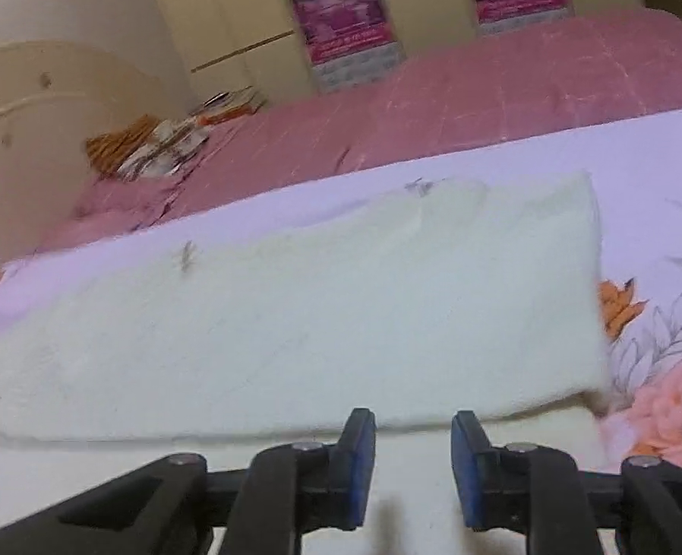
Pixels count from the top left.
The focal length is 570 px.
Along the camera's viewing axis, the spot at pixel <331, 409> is 24.4cm out.
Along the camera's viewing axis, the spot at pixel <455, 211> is 32.8cm out.
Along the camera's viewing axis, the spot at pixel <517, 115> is 112.1cm out.
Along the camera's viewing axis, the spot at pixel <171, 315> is 36.4cm out.
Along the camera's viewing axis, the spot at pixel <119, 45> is 208.0cm out.
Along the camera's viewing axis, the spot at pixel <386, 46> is 235.5cm out.
